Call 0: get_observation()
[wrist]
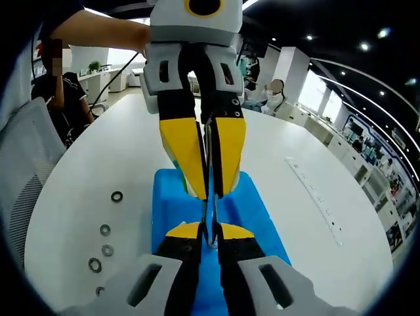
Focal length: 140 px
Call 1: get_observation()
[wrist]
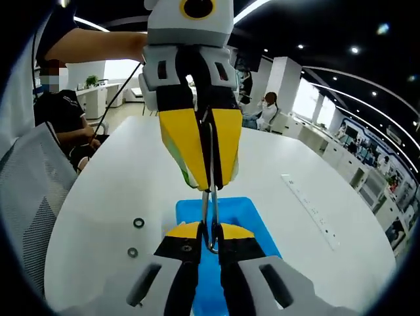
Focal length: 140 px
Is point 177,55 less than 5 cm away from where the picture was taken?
No
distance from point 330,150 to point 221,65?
265.6 cm
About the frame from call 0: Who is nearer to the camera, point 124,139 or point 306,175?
Point 124,139
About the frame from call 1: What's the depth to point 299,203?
31.0 cm
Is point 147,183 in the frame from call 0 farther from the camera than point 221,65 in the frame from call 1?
Yes
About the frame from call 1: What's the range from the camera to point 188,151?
7.4 cm
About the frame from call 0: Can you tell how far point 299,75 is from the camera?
286.0 cm
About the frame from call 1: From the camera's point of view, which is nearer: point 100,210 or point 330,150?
Point 100,210
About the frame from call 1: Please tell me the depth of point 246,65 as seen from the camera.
145.7 cm
